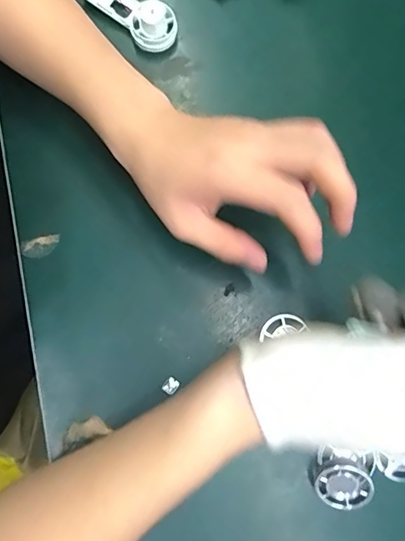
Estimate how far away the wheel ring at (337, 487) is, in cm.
31.1
